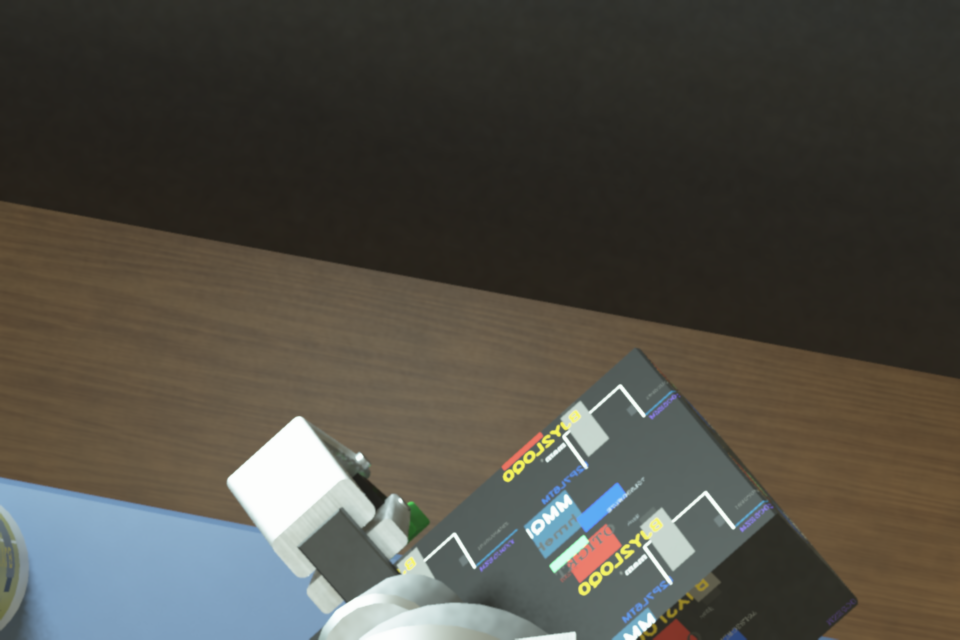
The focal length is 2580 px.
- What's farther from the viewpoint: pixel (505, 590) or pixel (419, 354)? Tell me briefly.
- Pixel (419, 354) is further.
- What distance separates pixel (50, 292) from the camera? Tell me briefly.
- About 5.8 ft.
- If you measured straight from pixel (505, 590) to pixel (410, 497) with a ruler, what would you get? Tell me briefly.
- It's about 3.5 ft.
